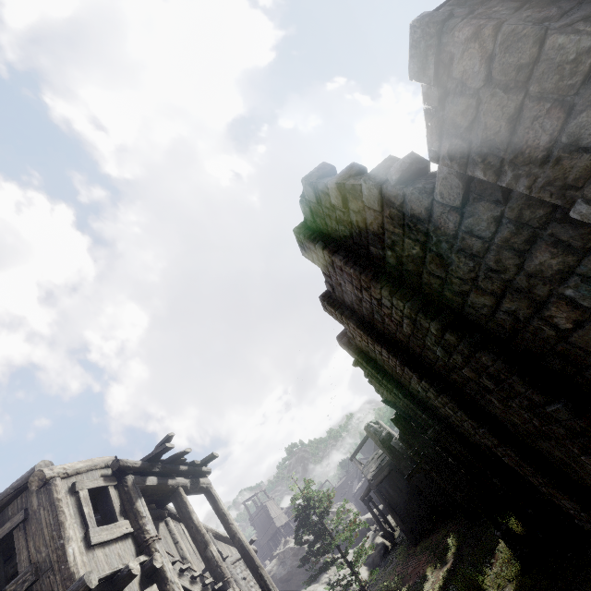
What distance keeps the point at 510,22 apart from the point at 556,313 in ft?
12.0

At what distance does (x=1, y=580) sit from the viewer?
6043 mm

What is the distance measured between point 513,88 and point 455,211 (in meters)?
2.00

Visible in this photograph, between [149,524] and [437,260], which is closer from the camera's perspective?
[437,260]

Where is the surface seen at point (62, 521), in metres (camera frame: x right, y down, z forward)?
(-4.86, 4.71, 6.16)

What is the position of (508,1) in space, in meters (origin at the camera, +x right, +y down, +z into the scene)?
(1.68, -2.32, 2.33)

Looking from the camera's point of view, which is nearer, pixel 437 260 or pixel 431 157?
pixel 431 157

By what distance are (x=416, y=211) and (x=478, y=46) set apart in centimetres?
261

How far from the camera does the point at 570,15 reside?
2.01 metres

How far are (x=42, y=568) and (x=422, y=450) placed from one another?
18417 mm

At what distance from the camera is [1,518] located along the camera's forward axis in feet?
21.2

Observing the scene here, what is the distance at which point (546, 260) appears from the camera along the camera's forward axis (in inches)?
145

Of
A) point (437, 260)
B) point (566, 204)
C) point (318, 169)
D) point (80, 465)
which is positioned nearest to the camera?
point (566, 204)

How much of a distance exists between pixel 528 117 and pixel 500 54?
54 cm

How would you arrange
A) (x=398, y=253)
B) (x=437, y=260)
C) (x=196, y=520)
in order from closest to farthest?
(x=437, y=260) → (x=398, y=253) → (x=196, y=520)

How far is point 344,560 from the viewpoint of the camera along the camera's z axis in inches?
752

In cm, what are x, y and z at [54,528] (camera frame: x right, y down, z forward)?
(-490, 475, 602)

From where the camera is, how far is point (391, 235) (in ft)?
19.2

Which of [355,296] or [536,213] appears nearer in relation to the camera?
[536,213]

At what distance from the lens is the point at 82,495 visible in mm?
7020

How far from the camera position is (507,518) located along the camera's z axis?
14758 millimetres

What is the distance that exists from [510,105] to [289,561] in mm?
40613

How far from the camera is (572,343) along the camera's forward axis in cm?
429
